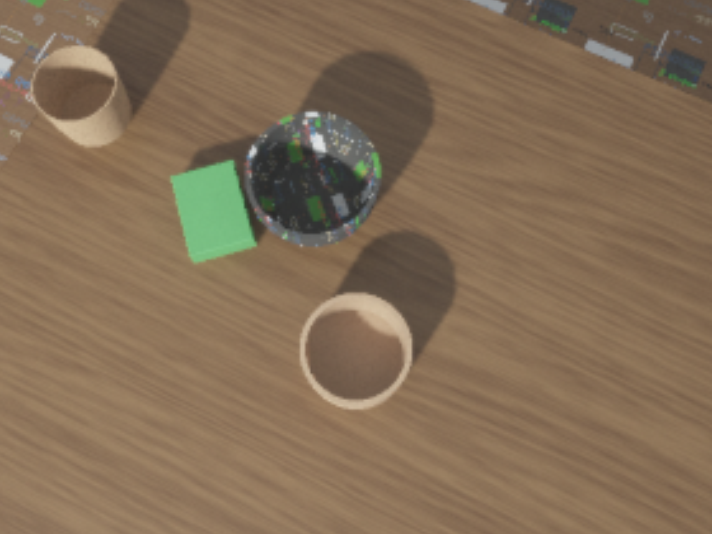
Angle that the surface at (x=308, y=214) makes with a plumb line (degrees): 90°
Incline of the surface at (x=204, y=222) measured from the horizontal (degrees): 0°
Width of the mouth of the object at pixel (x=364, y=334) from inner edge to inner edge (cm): 7.6 centimetres
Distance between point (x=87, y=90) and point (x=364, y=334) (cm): 32.3 centimetres
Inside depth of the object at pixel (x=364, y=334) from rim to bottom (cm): 4.1 centimetres
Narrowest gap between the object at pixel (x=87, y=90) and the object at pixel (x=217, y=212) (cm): 6.6 centimetres
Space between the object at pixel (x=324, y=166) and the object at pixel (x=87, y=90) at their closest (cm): 12.0 centimetres
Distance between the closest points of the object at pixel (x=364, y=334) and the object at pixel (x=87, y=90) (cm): 23.3 centimetres
